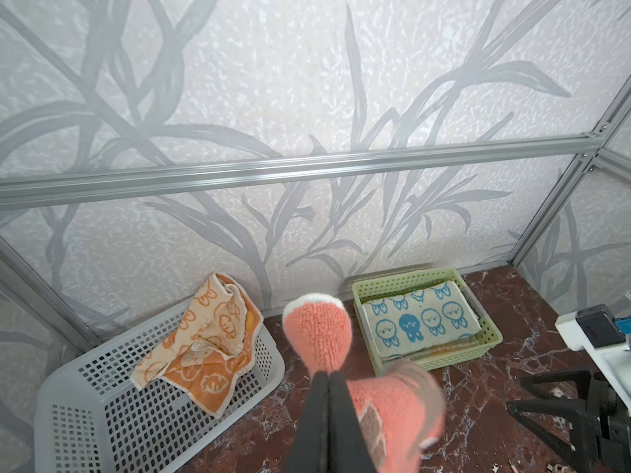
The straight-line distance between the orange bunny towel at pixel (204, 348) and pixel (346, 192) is 17.8 in.
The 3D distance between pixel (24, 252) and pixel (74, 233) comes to 3.3 in.
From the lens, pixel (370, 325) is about 24.2 in away.
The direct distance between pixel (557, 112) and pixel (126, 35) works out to 30.7 in.
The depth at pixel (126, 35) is 13.1 in.
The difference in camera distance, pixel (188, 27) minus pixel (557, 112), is -8.0 in.
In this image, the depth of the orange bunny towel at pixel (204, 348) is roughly 24.0 in.
